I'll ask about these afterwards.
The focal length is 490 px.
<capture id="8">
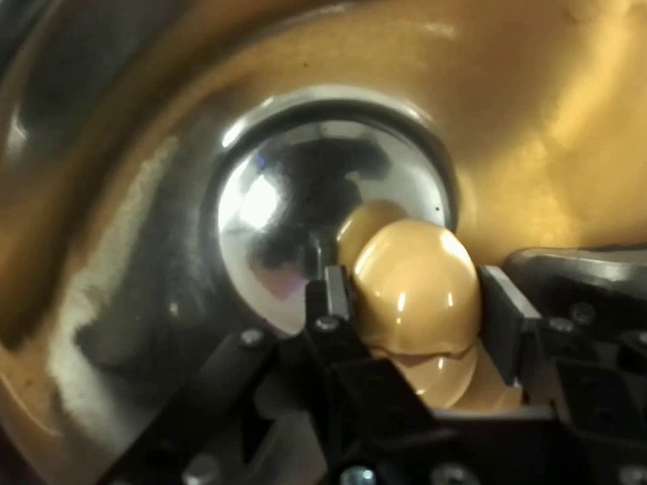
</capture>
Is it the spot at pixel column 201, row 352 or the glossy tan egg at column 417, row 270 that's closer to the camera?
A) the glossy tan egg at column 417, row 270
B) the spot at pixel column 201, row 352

A) the glossy tan egg at column 417, row 270

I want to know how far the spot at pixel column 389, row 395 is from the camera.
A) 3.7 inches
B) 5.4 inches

A) 3.7 inches

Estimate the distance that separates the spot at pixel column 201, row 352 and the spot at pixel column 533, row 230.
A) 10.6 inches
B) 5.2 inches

B) 5.2 inches

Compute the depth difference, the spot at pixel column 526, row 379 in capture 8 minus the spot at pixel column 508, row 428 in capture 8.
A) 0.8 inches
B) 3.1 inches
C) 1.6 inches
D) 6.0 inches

C) 1.6 inches

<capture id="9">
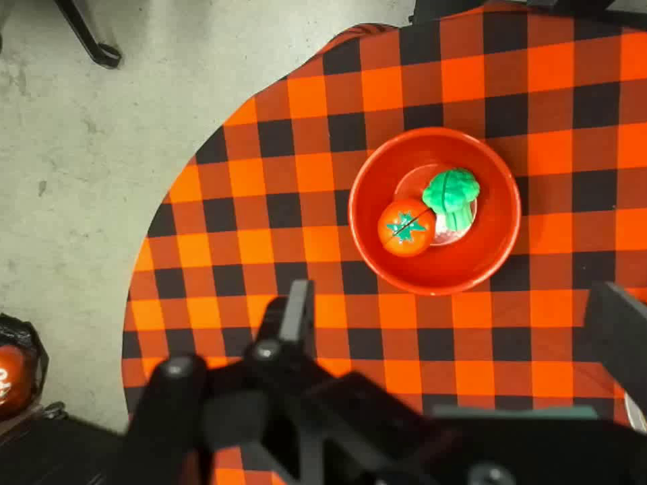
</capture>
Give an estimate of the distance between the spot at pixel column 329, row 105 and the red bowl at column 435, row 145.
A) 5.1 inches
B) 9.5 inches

A) 5.1 inches

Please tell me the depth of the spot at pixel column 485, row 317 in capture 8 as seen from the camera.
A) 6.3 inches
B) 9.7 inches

A) 6.3 inches

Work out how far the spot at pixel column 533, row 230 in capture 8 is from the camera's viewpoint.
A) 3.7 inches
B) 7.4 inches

B) 7.4 inches

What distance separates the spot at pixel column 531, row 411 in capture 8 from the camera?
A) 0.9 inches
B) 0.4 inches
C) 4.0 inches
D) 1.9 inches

C) 4.0 inches

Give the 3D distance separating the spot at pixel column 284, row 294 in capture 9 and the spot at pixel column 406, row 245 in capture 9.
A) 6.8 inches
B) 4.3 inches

A) 6.8 inches

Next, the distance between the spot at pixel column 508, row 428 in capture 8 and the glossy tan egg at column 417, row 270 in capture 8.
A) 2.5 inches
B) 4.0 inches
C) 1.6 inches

A) 2.5 inches

